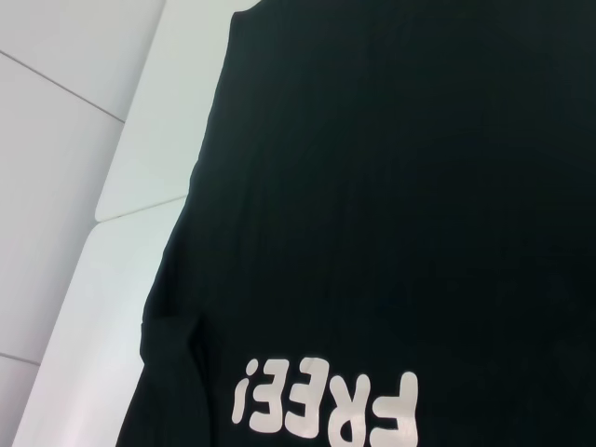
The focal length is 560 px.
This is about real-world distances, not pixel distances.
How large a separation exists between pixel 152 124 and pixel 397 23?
1.419 feet

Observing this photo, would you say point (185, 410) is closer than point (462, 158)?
No

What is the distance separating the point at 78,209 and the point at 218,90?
318 millimetres

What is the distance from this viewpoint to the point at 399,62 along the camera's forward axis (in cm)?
46.8

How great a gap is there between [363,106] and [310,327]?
0.192m

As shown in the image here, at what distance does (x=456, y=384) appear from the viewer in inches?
12.69

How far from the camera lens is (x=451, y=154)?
1.285 feet

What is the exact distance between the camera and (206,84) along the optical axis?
0.728m

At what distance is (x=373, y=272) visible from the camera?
398 millimetres

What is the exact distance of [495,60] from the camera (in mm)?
397

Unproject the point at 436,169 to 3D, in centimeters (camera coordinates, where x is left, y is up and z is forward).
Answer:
(-9.3, 3.9, 39.5)

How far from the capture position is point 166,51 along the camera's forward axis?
2.888ft

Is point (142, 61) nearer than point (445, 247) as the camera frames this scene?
No

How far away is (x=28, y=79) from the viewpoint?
815 millimetres

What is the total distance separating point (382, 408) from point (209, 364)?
190 mm

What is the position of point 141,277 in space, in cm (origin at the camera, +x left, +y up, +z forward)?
(18.6, -6.0, 64.7)

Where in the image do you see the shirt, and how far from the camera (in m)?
(390, 186), 0.420 m

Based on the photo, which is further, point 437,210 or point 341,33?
point 341,33
